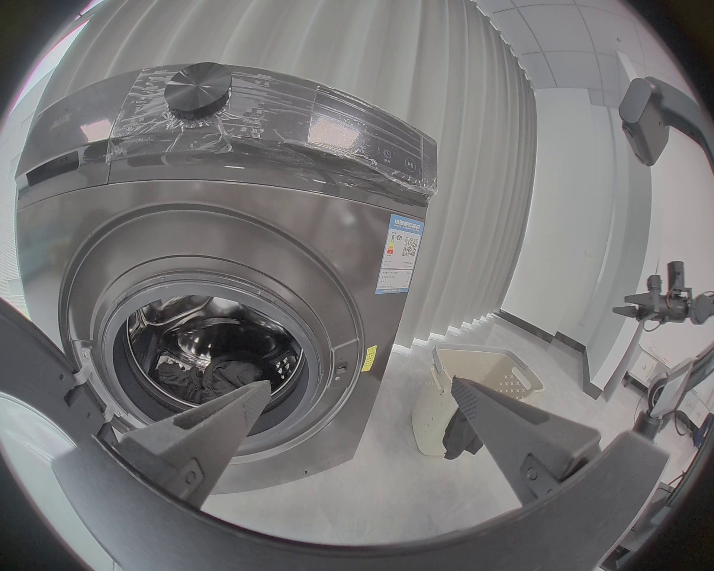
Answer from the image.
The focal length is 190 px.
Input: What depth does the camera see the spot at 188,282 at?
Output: 15.4 cm.
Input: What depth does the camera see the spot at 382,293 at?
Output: 27.3 cm.
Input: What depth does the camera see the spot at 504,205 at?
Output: 120.2 cm.
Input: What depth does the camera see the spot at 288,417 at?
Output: 28.5 cm.
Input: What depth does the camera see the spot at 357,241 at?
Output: 22.3 cm.
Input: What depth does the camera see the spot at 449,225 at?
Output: 96.2 cm.
